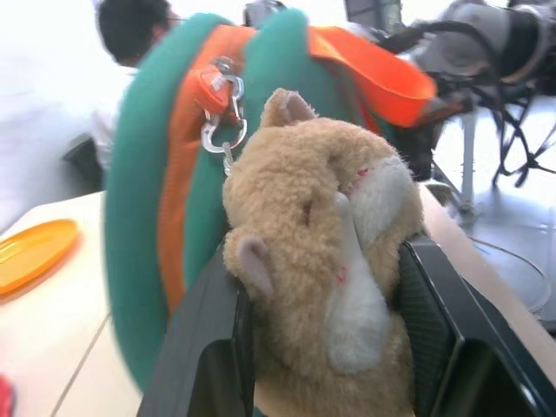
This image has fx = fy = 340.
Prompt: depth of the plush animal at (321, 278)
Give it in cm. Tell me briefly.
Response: The distance between the lens and the plush animal at (321, 278) is 7.4 centimetres.

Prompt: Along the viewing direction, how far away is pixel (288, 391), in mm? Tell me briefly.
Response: Relative to the camera, pixel (288, 391) sits at a depth of 72 millimetres.

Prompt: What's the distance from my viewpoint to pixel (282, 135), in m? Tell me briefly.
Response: In this image, the depth of pixel (282, 135) is roughly 0.088 metres.

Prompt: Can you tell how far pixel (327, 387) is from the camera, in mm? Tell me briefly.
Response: Pixel (327, 387) has a depth from the camera of 72 millimetres.

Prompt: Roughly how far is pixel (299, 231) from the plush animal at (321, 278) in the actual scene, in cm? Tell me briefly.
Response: The segment joining pixel (299, 231) and the plush animal at (321, 278) has a length of 1.1 centimetres.

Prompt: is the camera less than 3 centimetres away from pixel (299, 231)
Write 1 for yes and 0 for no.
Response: 0

